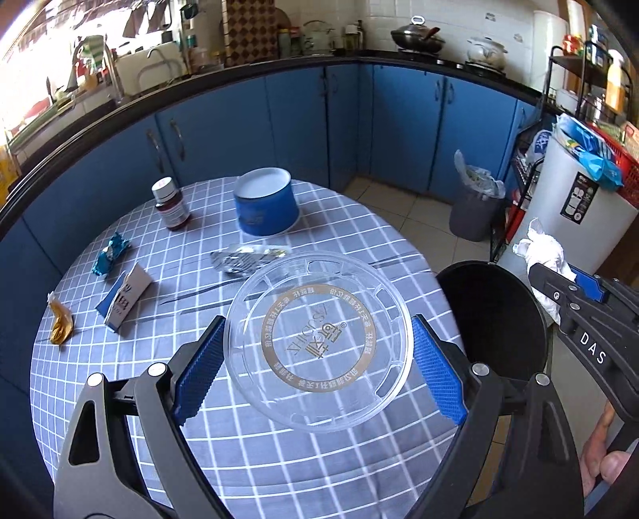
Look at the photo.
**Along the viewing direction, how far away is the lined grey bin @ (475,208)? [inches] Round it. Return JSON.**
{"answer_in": 38}

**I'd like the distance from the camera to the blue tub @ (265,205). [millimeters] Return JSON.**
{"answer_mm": 263}

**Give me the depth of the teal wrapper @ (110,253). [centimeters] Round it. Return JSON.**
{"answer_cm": 25}

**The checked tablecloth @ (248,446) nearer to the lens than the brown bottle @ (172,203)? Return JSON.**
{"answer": true}

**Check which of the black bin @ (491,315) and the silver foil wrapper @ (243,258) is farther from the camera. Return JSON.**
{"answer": "black bin"}

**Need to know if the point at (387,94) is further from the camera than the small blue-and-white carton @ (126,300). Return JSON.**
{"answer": true}

